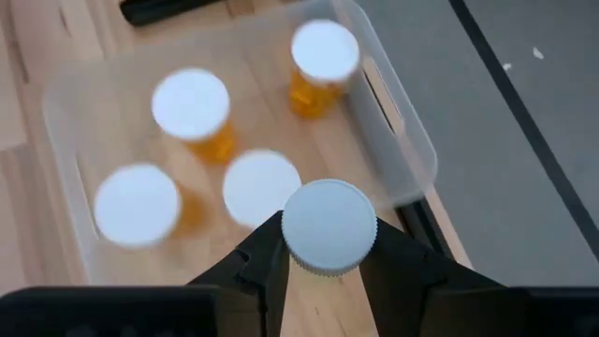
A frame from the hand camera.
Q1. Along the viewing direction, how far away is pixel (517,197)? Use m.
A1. about 1.156 m

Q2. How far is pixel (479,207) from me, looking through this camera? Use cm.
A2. about 113.0 cm

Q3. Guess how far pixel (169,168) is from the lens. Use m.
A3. about 0.240 m

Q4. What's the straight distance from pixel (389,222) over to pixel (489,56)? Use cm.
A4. about 139.4 cm

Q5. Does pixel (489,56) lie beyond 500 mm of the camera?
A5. yes

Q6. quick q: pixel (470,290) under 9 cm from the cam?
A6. yes

